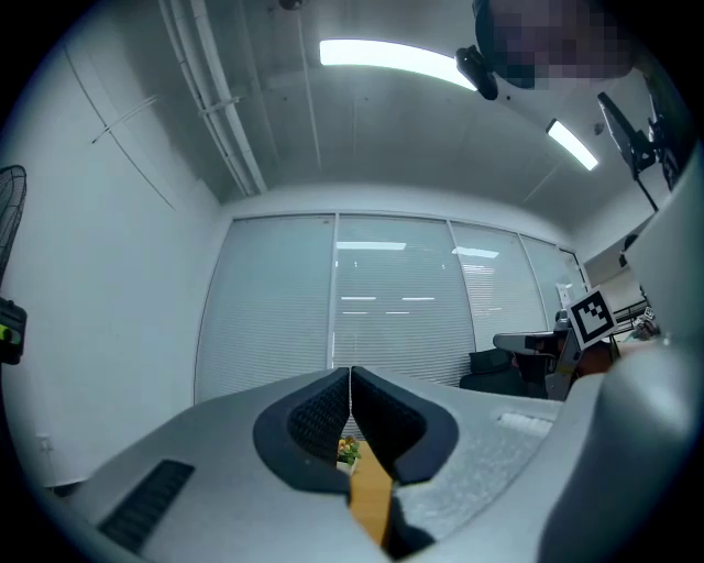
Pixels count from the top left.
[request] Distance of the spot at <311, 284> from the lens?
[1] 125.2cm
[2] 187.8cm
[reply] [1]
[request] Give the 3D distance separating the spot at <475, 271> and the spot at <408, 368>.
[1] 106.7cm
[2] 168.4cm
[reply] [1]
[request] I need to know if the spot at <475, 271> is closer than 300cm to the camera.
[1] No
[2] Yes
[reply] [2]
